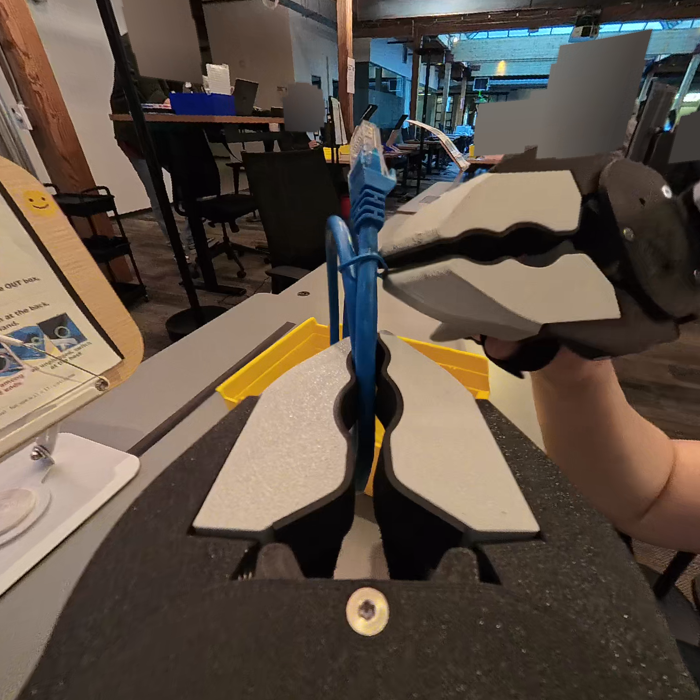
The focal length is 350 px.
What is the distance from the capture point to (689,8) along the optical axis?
4.285 meters

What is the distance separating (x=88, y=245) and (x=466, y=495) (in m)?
2.919

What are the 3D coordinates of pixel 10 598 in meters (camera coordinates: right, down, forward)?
(-0.303, 0.225, 0.332)

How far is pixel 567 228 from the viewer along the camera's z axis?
0.132 meters

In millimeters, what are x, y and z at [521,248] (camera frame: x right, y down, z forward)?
(70, -40, 139)

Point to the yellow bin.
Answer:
(448, 359)

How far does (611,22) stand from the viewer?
16.012ft

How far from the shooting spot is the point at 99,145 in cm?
449.1

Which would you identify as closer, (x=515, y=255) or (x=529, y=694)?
(x=529, y=694)

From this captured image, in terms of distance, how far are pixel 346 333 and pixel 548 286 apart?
0.080m

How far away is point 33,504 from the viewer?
40.2 cm

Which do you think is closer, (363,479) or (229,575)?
(229,575)

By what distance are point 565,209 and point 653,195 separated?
5.1cm

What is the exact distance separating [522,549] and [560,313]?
9.1 centimetres

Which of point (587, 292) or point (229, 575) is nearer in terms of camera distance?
point (229, 575)

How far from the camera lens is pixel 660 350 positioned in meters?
1.957

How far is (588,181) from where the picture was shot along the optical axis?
0.470 feet

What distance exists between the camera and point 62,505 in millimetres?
409
